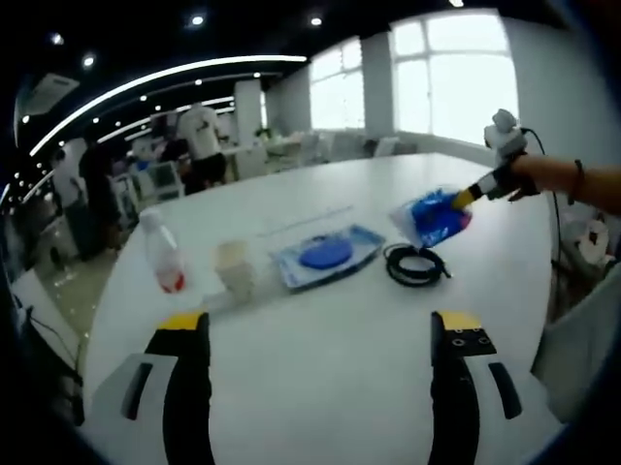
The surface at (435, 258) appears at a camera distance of 34 cm.
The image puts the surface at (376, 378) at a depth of 18 cm.
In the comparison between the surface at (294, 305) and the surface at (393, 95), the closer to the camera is the surface at (294, 305).
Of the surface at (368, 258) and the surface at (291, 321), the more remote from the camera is the surface at (368, 258).
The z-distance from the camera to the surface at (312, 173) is 99 cm.
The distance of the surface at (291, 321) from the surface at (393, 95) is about 305 cm.
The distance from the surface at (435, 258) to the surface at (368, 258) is 13 cm.
